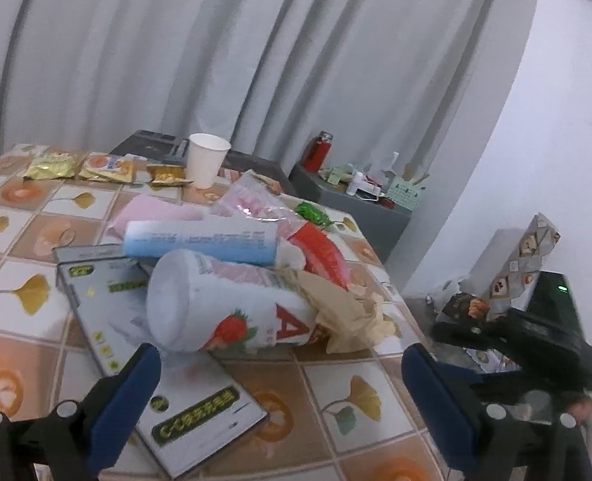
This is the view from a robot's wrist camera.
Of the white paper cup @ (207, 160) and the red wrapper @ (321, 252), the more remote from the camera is the white paper cup.
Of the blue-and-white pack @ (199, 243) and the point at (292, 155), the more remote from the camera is the point at (292, 155).
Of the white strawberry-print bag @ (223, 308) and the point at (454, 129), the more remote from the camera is the point at (454, 129).
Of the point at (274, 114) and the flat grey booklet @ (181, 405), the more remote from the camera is the point at (274, 114).
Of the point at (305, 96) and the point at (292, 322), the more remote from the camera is the point at (305, 96).
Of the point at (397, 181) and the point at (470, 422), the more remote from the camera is the point at (397, 181).
